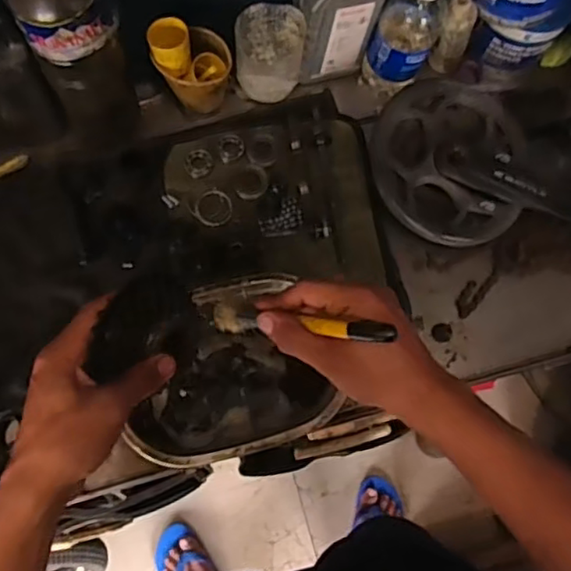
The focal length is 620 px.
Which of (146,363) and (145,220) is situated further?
(145,220)

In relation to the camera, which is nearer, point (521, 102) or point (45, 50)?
point (45, 50)

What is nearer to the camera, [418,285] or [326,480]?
[418,285]

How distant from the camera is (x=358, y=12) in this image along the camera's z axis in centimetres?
60.4

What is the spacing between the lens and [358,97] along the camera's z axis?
71.3cm

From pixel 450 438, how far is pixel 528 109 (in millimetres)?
405

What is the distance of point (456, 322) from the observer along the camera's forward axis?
0.629 metres

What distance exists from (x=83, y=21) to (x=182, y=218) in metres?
0.231

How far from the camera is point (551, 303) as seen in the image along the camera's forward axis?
2.091ft

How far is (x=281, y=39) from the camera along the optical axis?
65.1 centimetres

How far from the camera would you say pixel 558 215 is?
0.645 meters

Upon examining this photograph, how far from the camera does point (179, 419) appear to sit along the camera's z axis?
1.845 feet

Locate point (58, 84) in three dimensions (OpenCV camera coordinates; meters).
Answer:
(-0.207, -0.183, 0.541)

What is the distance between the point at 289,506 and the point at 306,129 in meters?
0.943

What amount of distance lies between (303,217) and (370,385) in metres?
0.251

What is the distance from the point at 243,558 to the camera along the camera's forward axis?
1306mm

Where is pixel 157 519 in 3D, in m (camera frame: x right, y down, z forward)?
(-0.278, 0.501, 1.341)

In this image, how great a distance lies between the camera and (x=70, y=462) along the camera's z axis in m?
0.385

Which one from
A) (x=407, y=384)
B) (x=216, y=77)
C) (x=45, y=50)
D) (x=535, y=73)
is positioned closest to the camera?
(x=407, y=384)

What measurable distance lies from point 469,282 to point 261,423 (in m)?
0.259

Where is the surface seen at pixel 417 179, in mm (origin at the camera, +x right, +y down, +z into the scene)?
(137, -111, 642)

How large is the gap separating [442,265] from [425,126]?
15.0 cm

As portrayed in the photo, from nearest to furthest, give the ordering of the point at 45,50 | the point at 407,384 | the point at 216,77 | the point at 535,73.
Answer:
the point at 407,384
the point at 45,50
the point at 216,77
the point at 535,73
